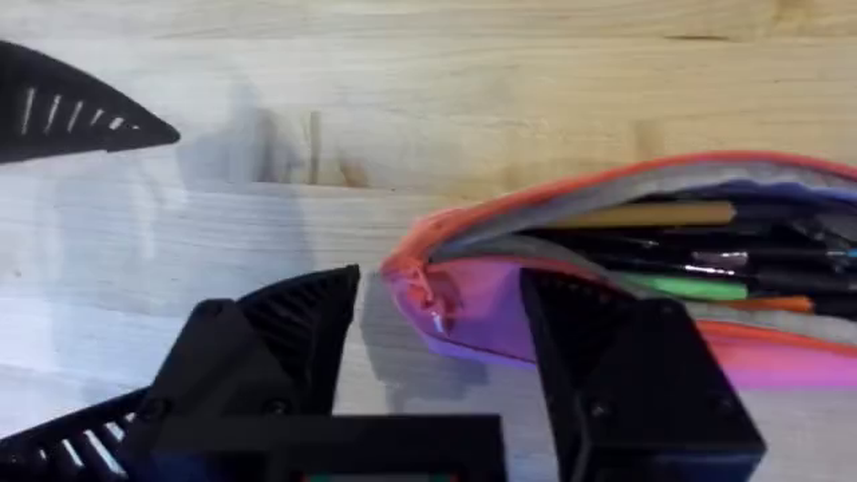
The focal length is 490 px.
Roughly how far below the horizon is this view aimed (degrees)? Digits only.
77
